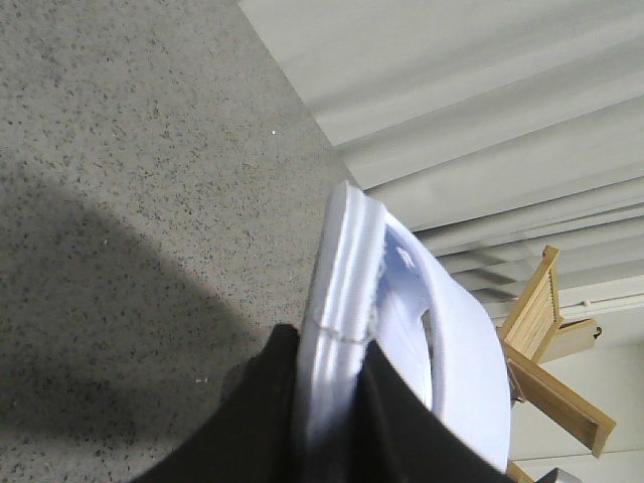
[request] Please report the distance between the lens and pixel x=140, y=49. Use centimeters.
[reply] 32.2 centimeters.
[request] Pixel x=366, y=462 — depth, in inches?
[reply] 3.2 inches.
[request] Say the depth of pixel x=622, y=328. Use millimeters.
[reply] 1461 millimeters.
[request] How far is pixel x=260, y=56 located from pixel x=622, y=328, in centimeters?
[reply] 142.0 centimeters.
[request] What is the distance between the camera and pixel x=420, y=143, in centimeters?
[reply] 70.2 centimeters.
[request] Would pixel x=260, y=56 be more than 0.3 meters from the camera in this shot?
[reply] Yes.
